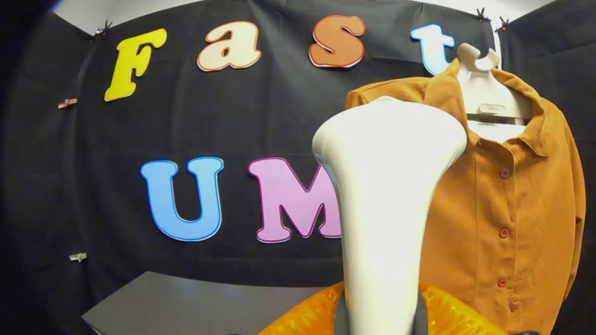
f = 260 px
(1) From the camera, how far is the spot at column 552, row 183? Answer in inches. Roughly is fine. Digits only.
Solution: 10
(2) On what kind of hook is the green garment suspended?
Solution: The garment is orange-brown rather than green, and it hangs on a white hanger.
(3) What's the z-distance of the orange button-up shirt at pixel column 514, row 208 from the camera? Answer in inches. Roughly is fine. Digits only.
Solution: 11
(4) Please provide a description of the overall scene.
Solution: A black fabric backdrop, held by several small clips, is decorated with large colourful letters. An orange-brown garment hangs on the right, and a pale handheld device is held upright in the foreground by a gripper with orange fingers. A grey surface is visible towards the bottom left.
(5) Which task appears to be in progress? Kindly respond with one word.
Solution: Steaming
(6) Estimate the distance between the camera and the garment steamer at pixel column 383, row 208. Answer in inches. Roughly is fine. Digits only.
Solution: 4
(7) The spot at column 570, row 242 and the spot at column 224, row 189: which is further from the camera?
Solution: spot at column 224, row 189
